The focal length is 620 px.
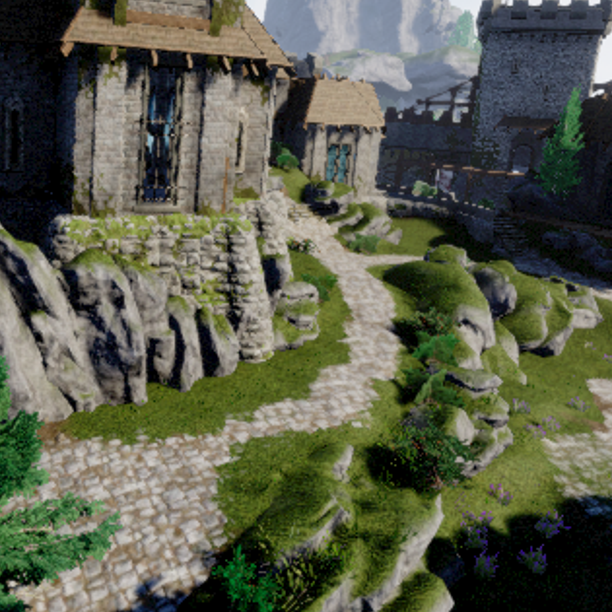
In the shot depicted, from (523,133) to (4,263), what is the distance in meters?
61.9

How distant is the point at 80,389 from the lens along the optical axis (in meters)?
18.4

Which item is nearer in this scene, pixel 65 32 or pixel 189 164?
pixel 65 32

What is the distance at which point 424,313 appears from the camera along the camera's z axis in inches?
1080

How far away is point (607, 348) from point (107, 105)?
92.3 feet

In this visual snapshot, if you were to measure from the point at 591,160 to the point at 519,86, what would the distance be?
19.1 metres

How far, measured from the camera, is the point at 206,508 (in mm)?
15742

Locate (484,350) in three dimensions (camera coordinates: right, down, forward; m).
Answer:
(7.31, 1.64, 29.37)

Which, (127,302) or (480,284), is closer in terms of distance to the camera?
(127,302)

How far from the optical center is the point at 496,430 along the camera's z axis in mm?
23573

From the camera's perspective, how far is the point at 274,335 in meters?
24.4

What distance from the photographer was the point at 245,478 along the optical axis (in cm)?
1694

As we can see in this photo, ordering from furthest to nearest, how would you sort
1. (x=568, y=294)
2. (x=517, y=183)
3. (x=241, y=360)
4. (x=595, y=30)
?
(x=595, y=30)
(x=517, y=183)
(x=568, y=294)
(x=241, y=360)

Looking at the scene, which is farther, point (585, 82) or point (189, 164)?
point (585, 82)

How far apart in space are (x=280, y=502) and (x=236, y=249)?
9170 millimetres

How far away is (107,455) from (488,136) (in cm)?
6058

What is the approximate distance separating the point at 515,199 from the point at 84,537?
47013 mm

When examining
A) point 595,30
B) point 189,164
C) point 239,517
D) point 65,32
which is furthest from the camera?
point 595,30

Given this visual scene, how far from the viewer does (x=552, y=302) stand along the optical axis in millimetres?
36054

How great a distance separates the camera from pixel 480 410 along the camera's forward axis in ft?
77.0

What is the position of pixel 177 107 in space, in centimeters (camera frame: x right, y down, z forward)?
(-434, -676, 2015)

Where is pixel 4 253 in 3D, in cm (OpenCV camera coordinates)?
(-891, -148, 1719)

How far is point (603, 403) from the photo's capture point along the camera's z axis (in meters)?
29.8
